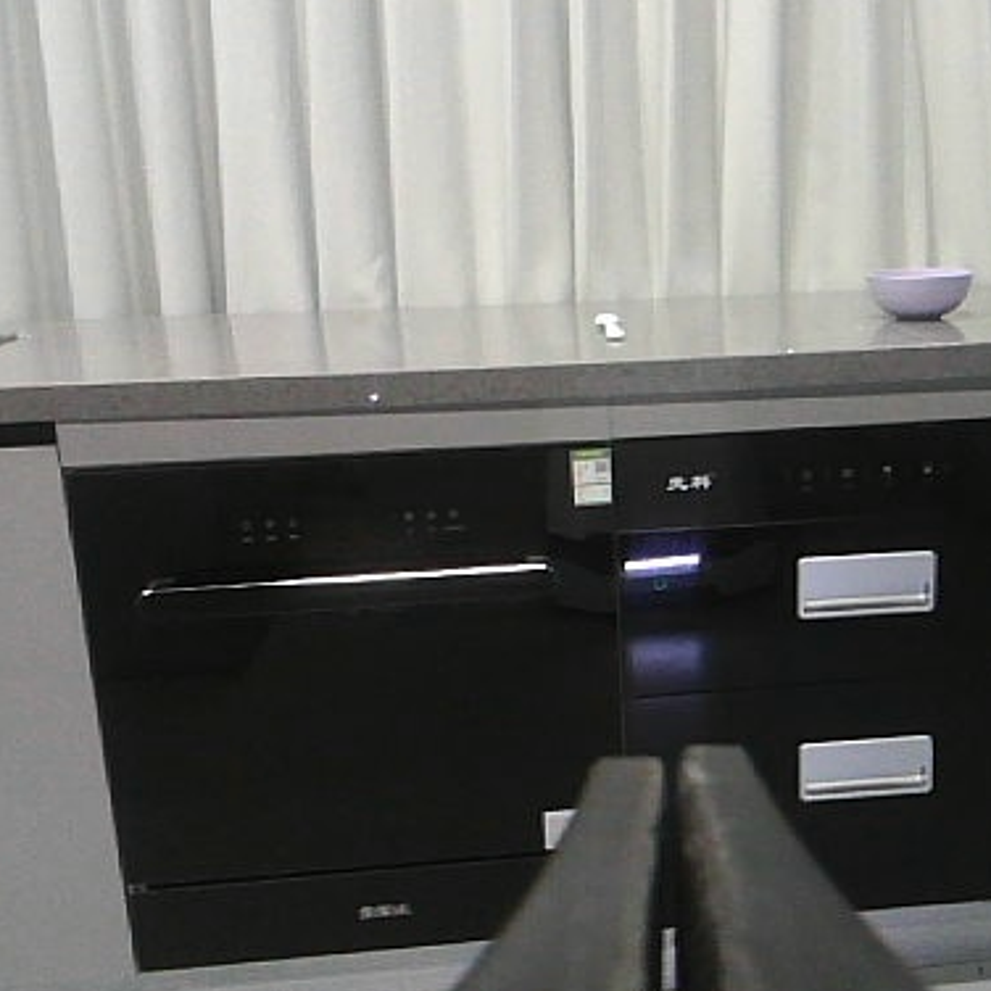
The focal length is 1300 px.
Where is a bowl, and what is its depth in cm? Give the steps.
Position in the image: (910, 291)
Endpoints: (873, 293), (965, 293)
Size in pixels = 965 - 873 = 92 px
True size ≈ 11.2 cm
Distance from the camera = focal length · true size / size in pixels = 1300 · 11.2 / 92 = 158.3 cm
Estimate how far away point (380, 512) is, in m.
1.433
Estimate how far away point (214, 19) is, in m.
1.867
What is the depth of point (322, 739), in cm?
149.0
